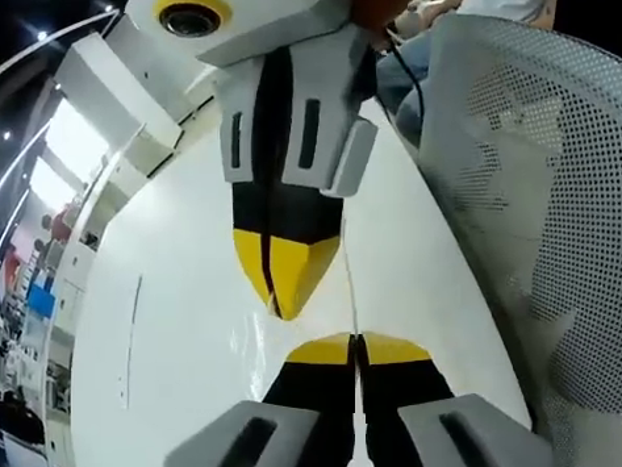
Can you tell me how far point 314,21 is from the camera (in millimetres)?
75

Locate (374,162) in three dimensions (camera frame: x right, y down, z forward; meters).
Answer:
(0.077, -0.087, 0.330)

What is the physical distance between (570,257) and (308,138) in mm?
180

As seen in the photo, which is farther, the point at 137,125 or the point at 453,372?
the point at 137,125

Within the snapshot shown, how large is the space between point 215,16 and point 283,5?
23 mm

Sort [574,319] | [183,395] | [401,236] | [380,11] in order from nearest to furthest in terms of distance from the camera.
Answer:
[380,11] → [574,319] → [401,236] → [183,395]

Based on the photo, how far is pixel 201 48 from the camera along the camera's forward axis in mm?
91

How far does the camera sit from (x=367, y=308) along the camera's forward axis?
0.797 feet

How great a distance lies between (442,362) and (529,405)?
9.1cm

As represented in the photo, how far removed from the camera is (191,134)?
11.741 ft

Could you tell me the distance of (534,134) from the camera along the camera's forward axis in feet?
0.426

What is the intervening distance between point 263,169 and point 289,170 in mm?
24

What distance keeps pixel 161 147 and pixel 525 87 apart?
13.515ft

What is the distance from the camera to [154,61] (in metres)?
3.349

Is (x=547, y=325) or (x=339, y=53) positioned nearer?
(x=339, y=53)

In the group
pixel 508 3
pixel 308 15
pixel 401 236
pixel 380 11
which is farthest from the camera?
pixel 508 3

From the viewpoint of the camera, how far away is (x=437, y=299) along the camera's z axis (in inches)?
8.31

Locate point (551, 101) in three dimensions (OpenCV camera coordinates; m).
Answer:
(0.144, -0.077, 0.107)

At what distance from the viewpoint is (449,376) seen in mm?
174

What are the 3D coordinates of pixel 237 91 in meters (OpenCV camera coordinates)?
(-0.038, -0.068, 0.121)

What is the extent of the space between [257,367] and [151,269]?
0.386 metres

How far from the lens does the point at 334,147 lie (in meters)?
0.099
